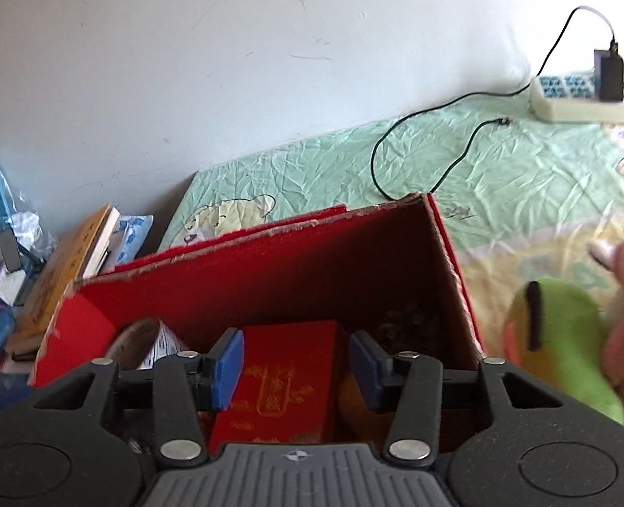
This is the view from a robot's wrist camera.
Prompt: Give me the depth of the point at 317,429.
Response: around 9.2 inches

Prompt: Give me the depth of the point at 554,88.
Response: around 17.3 inches

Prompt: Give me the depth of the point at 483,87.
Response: around 21.0 inches

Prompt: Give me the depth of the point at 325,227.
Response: around 9.7 inches

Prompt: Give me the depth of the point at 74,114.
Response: around 22.9 inches

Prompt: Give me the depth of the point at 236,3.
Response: around 18.3 inches

